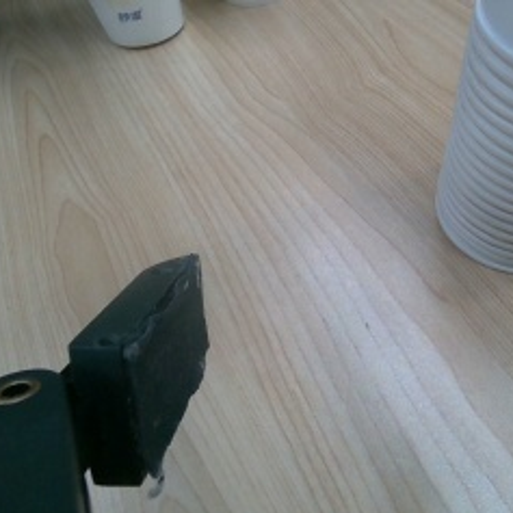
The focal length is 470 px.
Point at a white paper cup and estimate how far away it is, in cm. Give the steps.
Position in the image: (143, 22)
Endpoints: (100, 23), (182, 23)
Apparent size = 182 - 100 = 82 px
Actual size ≈ 5.2 cm
Distance = focal length * actual size / apparent size = 470 * 5.2 / 82 = 29.8 cm
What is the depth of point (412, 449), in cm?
16.6
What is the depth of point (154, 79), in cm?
29.3
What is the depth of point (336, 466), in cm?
16.4
